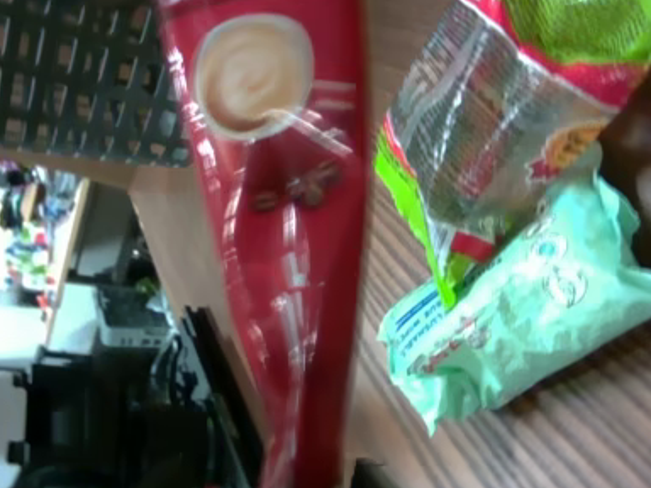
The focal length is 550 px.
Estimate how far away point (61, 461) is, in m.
0.33
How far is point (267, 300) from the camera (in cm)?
8.4
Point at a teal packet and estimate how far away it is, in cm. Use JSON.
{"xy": [563, 293], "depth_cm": 18.0}
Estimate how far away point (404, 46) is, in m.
0.32
